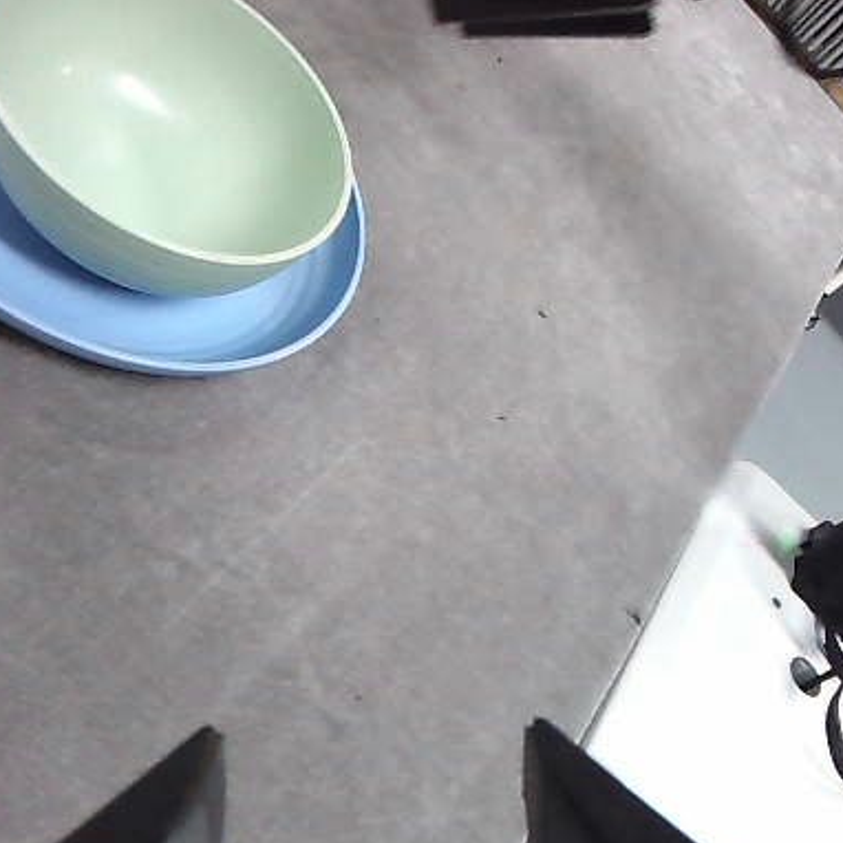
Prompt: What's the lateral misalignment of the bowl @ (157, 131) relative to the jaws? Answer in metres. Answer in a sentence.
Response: The side-to-side move that centers the gripper on the bowl @ (157, 131) is 0.09 metres to the left.

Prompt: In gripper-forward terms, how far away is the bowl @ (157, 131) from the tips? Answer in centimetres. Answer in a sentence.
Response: Along the gripper's pointing direction, the bowl @ (157, 131) lies ahead of the fingertips by 34 centimetres.

